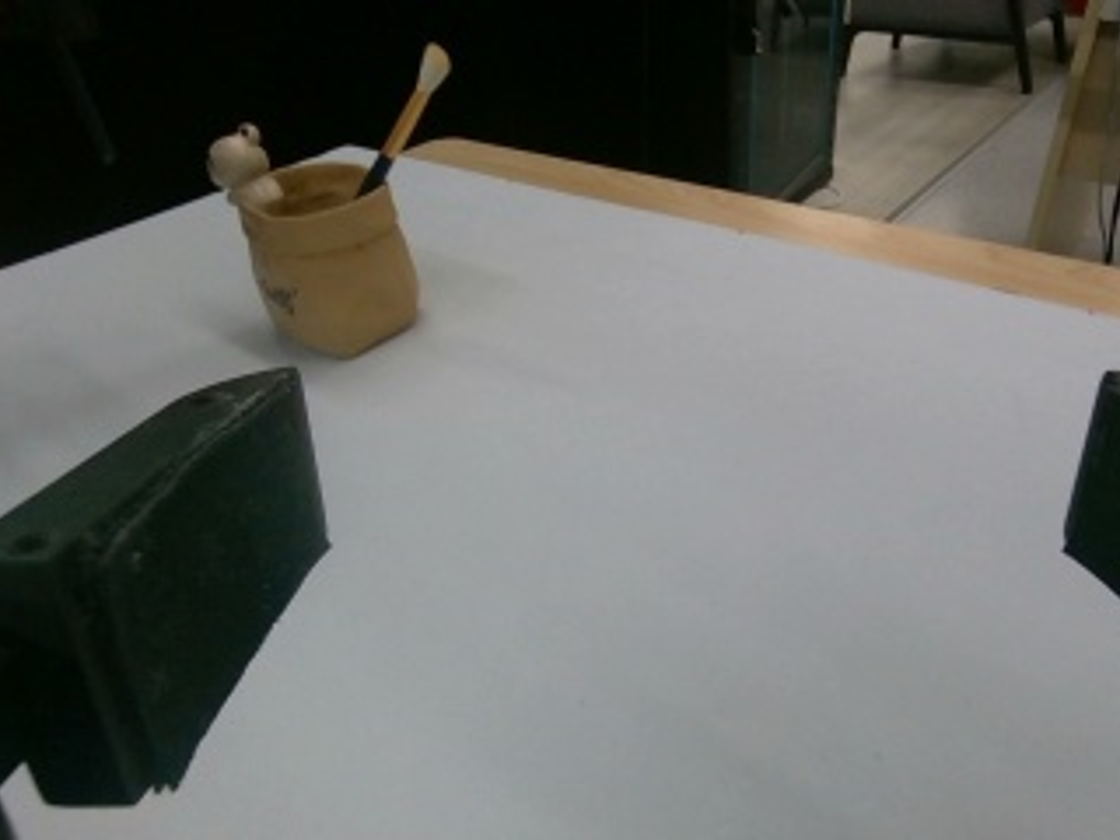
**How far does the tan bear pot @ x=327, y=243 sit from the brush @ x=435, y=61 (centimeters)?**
From the brush @ x=435, y=61 to the tan bear pot @ x=327, y=243 it is 9.6 cm.

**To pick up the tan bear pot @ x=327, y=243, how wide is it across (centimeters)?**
A gripper closing on the tan bear pot @ x=327, y=243 needs an opening of about 7.5 cm.

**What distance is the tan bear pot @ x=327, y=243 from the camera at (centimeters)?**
Relative to the camera, the tan bear pot @ x=327, y=243 sits at a depth of 34.9 cm.

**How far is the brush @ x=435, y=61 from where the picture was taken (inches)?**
Seen from the camera, the brush @ x=435, y=61 lies at a depth of 13.3 in.

